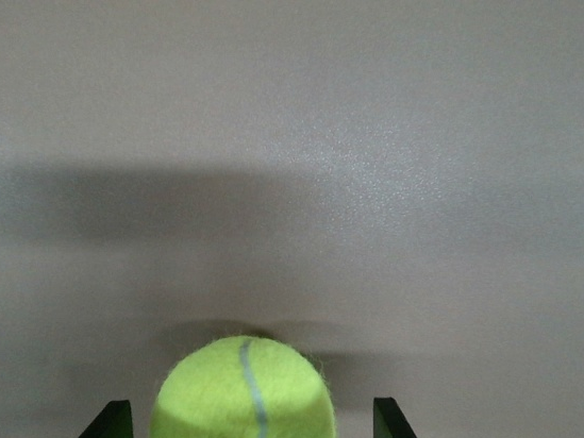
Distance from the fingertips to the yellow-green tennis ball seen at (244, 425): 3 centimetres.
